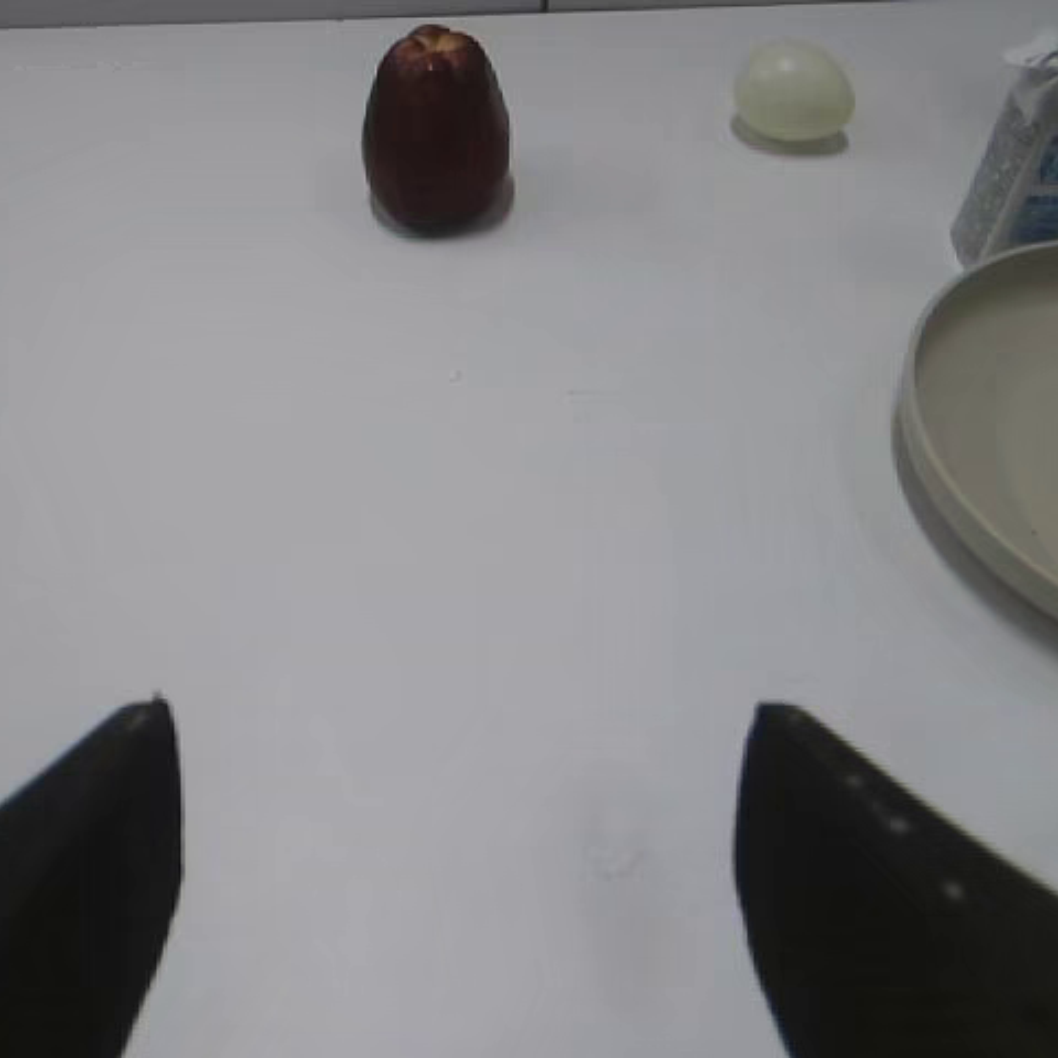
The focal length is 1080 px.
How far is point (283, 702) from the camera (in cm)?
35.6
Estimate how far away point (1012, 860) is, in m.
0.33
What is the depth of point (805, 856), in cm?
10.0
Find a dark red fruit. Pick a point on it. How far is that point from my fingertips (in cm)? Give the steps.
Where the fingertips would meet: at (458, 791), depth ≈ 12.0 cm
Dark red fruit: at (439, 131), depth ≈ 47.9 cm
Forward = object depth − fingertip depth = 47.9 − 12.0 = 35.9 cm
Right of the fingertips ≈ -0.2 cm
Down from the fingertips ≈ -19.5 cm
Distance = √(forward² + right² + down²) = √(35.9² + (-0.2)² + (-19.5)²) = 40.9 cm
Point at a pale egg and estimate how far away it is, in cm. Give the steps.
Location: (796, 93)
Edge pixels: (735, 92), (854, 92)
Apparent size = 854 − 735 = 119 px
Real size ≈ 5.7 cm
Depth = focal length × real size ÷ apparent size = 1080 × 5.7 ÷ 119 = 51.7 cm
